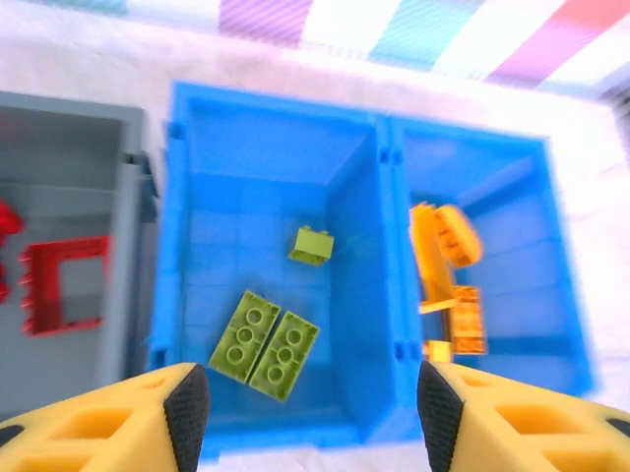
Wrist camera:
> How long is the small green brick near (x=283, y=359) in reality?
Tip to tip, the small green brick near (x=283, y=359) measures about 64mm.
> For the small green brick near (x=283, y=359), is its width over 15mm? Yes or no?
Yes.
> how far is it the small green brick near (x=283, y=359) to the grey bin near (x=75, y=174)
A string stretched from the small green brick near (x=283, y=359) to the grey bin near (x=75, y=174) would measure 215mm.
